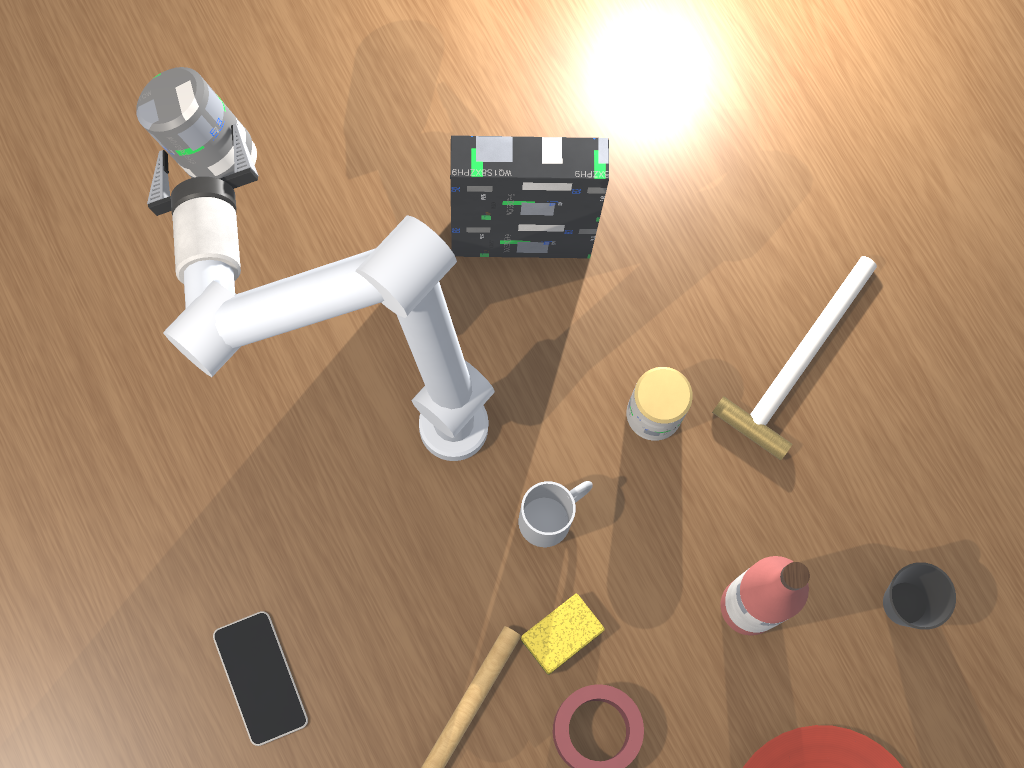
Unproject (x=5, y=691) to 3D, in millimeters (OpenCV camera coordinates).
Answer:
(-638, 387, 2031)

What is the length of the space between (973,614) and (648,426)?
490 mm

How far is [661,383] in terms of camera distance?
2.04 metres

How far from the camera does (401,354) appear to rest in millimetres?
2156

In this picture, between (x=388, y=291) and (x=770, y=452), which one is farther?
(x=770, y=452)

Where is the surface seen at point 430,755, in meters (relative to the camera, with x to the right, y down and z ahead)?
(-0.101, 0.463, 2.008)

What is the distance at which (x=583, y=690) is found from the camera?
2006 mm

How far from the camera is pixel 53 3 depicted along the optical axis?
226.7cm

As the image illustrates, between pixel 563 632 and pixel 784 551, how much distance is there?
1.030 feet

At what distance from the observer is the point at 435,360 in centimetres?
177.6

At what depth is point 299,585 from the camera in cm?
207.6

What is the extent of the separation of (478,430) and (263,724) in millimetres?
460

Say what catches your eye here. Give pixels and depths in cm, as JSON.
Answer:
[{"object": "phone", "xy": [260, 678], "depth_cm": 203.7}]

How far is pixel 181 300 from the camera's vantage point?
2.17 metres

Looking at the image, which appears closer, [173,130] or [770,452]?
[173,130]

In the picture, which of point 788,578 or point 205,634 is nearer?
point 788,578

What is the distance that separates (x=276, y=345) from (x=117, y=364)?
211mm

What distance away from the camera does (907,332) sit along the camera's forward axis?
7.168 feet
